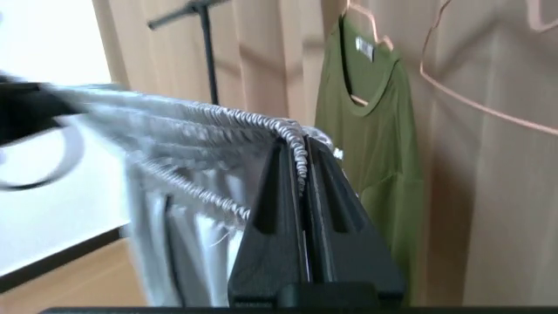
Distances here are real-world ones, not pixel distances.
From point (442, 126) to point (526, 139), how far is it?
117 millimetres

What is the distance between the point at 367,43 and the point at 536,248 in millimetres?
444

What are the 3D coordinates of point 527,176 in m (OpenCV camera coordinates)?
(0.395, 0.030, 0.445)

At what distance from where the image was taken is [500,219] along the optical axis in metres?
0.488

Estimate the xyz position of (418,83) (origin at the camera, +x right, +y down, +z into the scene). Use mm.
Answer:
(248, -131, 497)

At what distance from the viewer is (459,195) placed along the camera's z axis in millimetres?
519

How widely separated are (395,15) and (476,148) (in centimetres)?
26.7

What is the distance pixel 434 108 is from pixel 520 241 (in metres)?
0.267

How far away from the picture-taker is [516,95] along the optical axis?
42.8 centimetres

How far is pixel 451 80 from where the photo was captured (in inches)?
18.66

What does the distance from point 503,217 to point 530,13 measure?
1.050ft

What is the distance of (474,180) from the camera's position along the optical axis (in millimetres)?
495

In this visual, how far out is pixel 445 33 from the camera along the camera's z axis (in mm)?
456

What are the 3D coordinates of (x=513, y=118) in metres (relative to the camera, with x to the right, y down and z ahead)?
(0.367, -0.062, 0.438)

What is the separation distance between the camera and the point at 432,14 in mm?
451

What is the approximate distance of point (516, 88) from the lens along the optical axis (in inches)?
16.78

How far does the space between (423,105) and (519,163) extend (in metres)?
0.171

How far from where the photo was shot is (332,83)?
0.575 meters
